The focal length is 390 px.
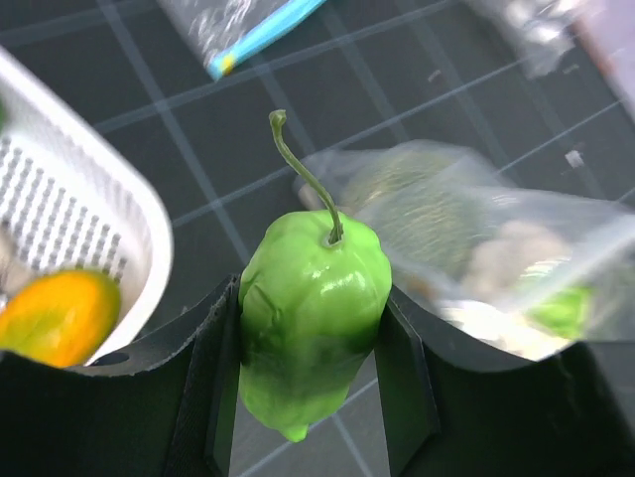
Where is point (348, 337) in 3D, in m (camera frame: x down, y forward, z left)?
(0.028, 0.112, -0.009)

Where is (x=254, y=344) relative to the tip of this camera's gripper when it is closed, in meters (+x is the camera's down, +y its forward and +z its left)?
(0.013, -0.032, 0.016)

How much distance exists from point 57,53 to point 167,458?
409 millimetres

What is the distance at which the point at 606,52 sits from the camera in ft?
1.772

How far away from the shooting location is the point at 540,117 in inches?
19.23

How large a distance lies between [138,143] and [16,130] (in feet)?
0.303

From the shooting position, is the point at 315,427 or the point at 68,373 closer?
the point at 68,373

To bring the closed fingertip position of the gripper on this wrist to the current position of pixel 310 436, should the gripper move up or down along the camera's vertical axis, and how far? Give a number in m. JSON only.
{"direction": "down", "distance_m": 0.152}

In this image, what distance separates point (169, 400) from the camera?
63mm

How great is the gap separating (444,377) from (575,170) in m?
0.531

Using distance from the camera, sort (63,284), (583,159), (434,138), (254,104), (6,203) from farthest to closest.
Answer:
(583,159) → (434,138) → (254,104) → (6,203) → (63,284)

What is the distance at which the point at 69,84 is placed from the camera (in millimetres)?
347

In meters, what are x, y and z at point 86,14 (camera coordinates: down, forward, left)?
(-0.214, 0.365, 0.220)

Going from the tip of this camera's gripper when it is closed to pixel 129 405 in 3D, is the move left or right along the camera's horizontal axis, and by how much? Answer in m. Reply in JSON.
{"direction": "left", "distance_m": 0.021}

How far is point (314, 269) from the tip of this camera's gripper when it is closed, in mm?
45

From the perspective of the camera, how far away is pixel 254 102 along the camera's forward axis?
0.391 m

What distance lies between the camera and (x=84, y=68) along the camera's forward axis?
354 millimetres

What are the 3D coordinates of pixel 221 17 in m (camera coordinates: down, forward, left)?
(-0.220, 0.382, 0.096)

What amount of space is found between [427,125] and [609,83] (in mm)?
312

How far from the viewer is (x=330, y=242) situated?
112 mm

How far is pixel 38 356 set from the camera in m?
0.243

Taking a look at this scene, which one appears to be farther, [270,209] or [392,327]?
[270,209]

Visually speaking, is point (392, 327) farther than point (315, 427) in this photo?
No

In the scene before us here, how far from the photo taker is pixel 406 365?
88mm

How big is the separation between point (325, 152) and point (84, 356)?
0.274m

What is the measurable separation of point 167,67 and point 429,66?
293 millimetres

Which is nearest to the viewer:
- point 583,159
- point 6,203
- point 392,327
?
point 392,327
